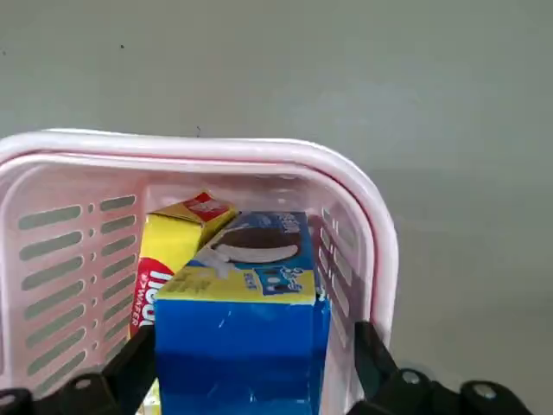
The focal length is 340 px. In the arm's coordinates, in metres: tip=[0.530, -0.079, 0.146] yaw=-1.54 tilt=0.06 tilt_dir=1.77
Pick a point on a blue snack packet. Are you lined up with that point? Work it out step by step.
Blue snack packet: at (245, 338)
Going straight down, the gripper lands at: (259, 326)
Gap right in the image ≈ -0.001 m
Gap up in the image ≈ 0.012 m, ignoring height (the point only appears below the landing spot because of the viewpoint)
Image right, in the arm's axes = (cos(yaw), sin(yaw)) = (cos(-1.54), sin(-1.54)) = (0.031, -1.000)
Image up, in the arm's axes = (-sin(yaw), cos(yaw)) = (1.000, 0.031)
Move = gap right × image right + gap up × image up = -0.001 × (0.031, -1.000) + 0.012 × (1.000, 0.031) = (0.012, 0.001) m
Target = tip + move = (0.530, -0.079) + (0.012, 0.001) = (0.542, -0.078) m
Length of the move = √(0.012² + 0.001²) = 0.012 m
Lined up (within 0.02 m)? 0.012 < 0.02, so yes
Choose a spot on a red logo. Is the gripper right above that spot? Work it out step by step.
Red logo: at (149, 279)
Going straight down, the gripper lands at: (259, 326)
Gap right in the image ≈ -0.075 m
Gap up in the image ≈ 0.004 m
Image right, in the arm's axes = (cos(yaw), sin(yaw)) = (cos(-1.54), sin(-1.54)) = (0.031, -1.000)
Image up, in the arm's axes = (-sin(yaw), cos(yaw)) = (1.000, 0.031)
Move = gap right × image right + gap up × image up = -0.075 × (0.031, -1.000) + 0.004 × (1.000, 0.031) = (0.002, 0.075) m
Target = tip + move = (0.530, -0.079) + (0.002, 0.075) = (0.532, -0.004) m
Length of the move = √(0.002² + 0.075²) = 0.075 m
Lined up (within 0.02 m)? 0.075 ≥ 0.02, so no
